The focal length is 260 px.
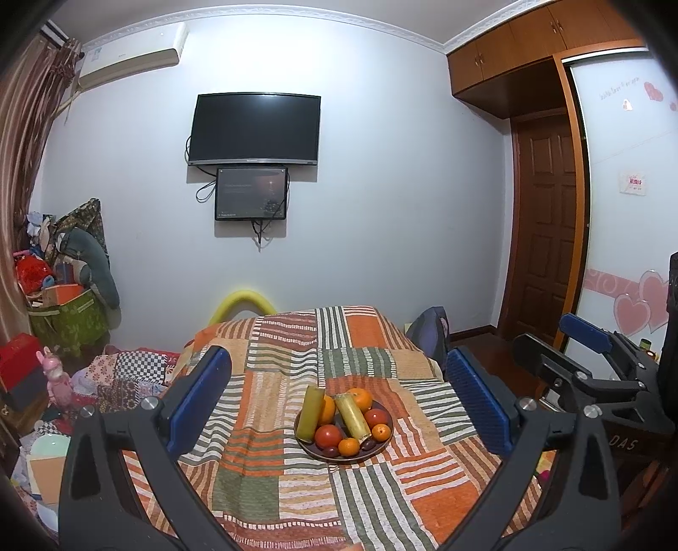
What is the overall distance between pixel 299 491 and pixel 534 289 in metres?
2.19

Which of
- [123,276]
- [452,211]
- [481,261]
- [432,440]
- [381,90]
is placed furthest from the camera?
[481,261]

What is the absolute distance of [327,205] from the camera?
1.50m

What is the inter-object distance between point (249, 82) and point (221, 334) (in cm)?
142.3

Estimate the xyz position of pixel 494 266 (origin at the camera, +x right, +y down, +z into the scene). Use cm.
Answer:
(137.2, -6.4, 203.2)

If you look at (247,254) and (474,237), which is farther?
(474,237)

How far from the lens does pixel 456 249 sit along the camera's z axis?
6.067 feet

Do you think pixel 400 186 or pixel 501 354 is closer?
pixel 400 186

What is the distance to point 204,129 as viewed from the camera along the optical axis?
1117 mm

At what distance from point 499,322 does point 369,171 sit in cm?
179.6

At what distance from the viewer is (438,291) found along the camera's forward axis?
1.88 metres

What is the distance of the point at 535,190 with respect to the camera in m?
1.62

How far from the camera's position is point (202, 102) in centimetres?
107.0

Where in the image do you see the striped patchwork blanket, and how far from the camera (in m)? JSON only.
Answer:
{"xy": [271, 381], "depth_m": 0.580}

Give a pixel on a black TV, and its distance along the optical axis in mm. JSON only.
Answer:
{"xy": [254, 129], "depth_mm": 1204}

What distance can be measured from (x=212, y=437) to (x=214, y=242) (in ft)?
3.89

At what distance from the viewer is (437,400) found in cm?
53.3

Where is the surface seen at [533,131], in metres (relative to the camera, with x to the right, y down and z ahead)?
(1.633, -1.198, 1.494)

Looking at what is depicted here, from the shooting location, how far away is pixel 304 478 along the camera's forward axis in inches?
12.85

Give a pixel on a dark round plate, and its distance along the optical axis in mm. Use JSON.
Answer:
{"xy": [315, 452], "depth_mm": 383}
